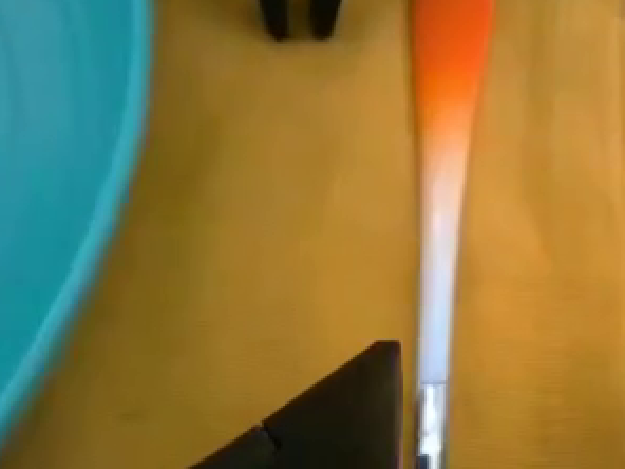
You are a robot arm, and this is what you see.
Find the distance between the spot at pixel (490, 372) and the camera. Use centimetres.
12.2 centimetres.
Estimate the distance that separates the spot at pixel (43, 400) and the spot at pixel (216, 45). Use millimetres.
82 millimetres.
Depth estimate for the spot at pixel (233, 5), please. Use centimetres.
16.5 centimetres.
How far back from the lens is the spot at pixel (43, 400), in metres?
0.124 metres.
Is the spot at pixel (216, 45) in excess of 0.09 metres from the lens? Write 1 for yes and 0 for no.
1
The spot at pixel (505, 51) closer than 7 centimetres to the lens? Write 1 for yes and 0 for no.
0
